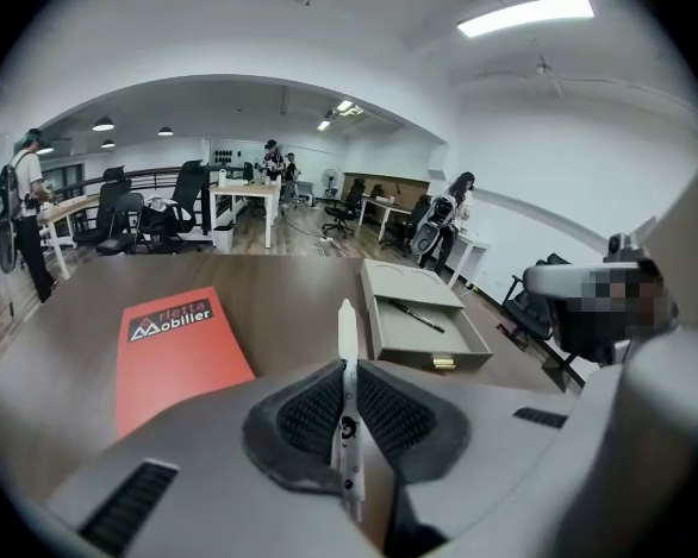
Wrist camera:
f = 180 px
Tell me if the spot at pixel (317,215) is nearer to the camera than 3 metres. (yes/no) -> No.
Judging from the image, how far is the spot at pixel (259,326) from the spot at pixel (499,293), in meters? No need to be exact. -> 2.9 metres.
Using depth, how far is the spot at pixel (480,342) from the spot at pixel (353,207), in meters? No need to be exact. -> 3.2 metres.
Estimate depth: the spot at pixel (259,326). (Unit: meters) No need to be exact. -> 0.3 metres.
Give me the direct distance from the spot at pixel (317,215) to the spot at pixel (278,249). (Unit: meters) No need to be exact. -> 2.5 metres.
